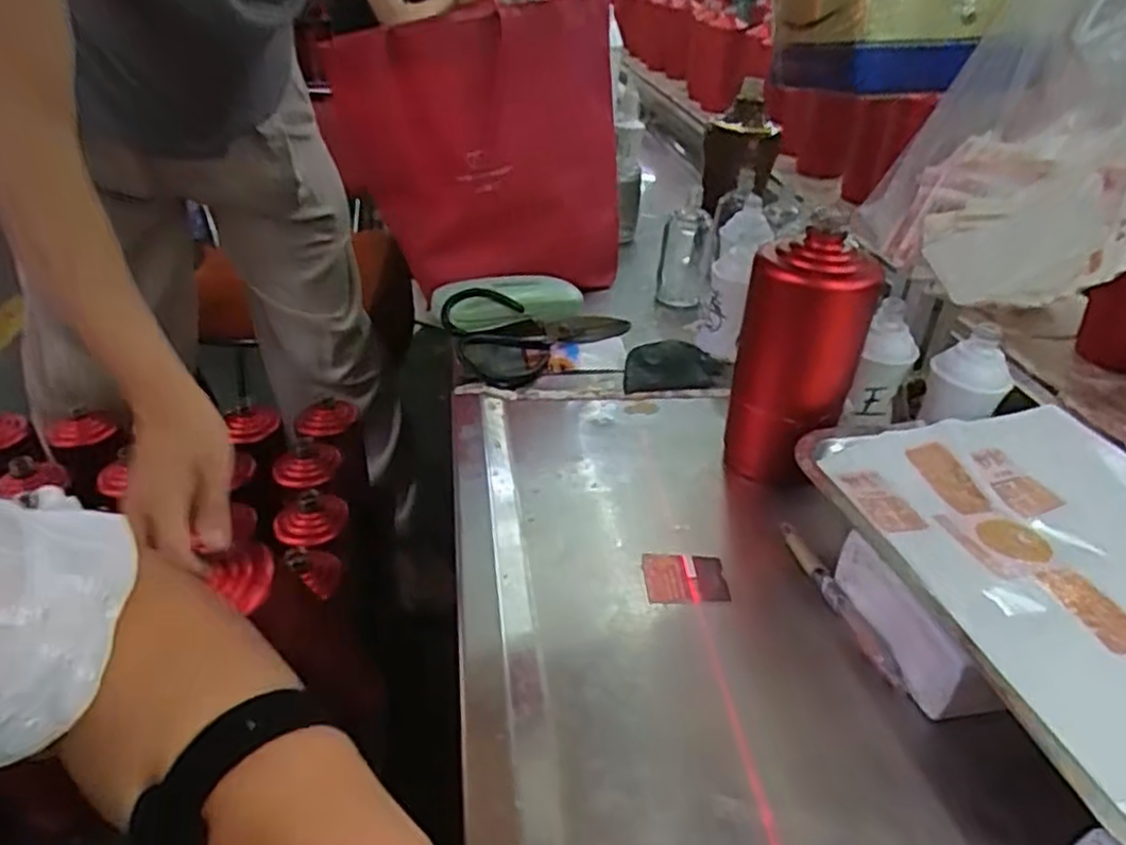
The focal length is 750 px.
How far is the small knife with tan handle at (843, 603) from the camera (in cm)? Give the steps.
Opposite edges: (781, 524), (905, 690)
Physical span: about 12.7 cm
Span in the image = sqrt((905 - 781)^2 + (690 - 524)^2) = 207 px
Distance = focal length * physical span / span in the image = 750 * 12.7 / 207 = 46.0 cm
